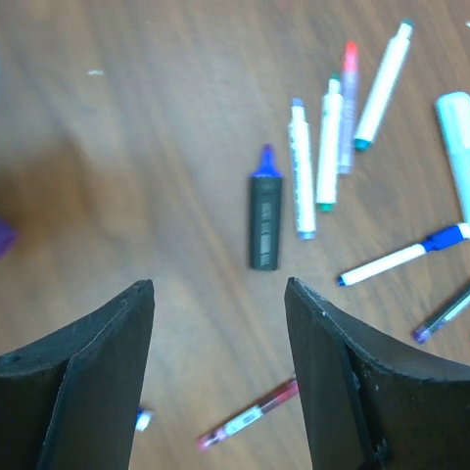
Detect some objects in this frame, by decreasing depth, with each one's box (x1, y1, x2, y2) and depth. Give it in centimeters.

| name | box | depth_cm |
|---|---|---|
| red pen | [198, 378, 299, 450] | 31.1 |
| white marker | [289, 98, 316, 240] | 30.6 |
| white marker | [316, 73, 343, 212] | 30.3 |
| white marker | [354, 20, 413, 151] | 30.3 |
| purple pen | [338, 41, 358, 174] | 30.3 |
| black marker | [250, 145, 283, 270] | 29.7 |

